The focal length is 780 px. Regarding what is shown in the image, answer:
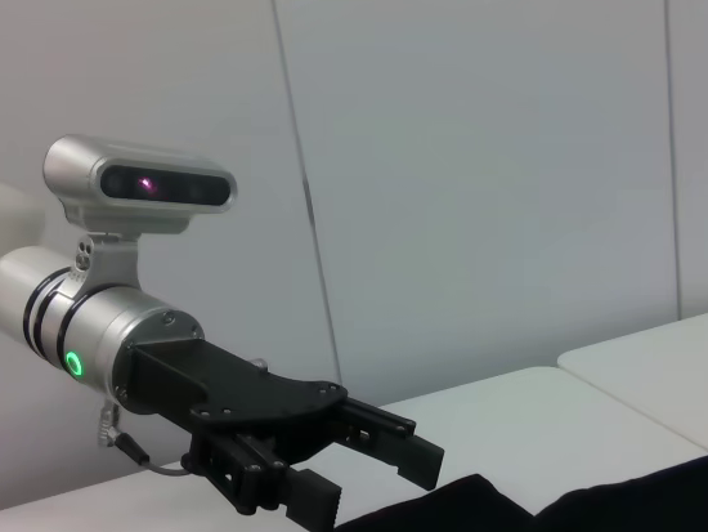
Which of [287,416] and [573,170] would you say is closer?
[287,416]

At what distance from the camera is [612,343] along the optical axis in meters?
0.827

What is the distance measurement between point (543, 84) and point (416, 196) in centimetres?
17.1

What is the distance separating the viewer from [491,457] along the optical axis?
630mm

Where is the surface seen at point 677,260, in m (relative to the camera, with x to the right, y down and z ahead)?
(0.365, -0.006, 0.873)

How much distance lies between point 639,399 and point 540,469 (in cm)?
14.6

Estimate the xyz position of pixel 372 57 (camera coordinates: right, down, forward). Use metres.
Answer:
(0.018, -0.198, 0.747)

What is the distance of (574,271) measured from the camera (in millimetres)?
847

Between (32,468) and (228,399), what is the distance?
49.5cm

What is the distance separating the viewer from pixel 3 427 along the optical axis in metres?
0.753

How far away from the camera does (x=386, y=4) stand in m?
0.738

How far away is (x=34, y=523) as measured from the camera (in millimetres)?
645

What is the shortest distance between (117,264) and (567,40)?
537mm

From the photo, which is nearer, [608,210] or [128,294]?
[128,294]

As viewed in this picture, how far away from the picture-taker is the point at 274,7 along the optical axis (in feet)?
2.357

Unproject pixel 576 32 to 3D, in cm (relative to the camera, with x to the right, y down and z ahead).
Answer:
(22.2, -23.3, 78.4)

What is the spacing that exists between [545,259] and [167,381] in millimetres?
545

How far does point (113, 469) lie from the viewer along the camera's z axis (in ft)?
2.583

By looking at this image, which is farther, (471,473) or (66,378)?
(66,378)

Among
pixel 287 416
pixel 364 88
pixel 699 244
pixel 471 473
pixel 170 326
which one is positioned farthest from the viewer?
pixel 699 244

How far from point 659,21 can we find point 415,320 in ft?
1.297

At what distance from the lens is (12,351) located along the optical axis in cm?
73.6

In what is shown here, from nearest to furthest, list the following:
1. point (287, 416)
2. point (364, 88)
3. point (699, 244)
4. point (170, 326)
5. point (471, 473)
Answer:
point (287, 416), point (170, 326), point (471, 473), point (364, 88), point (699, 244)
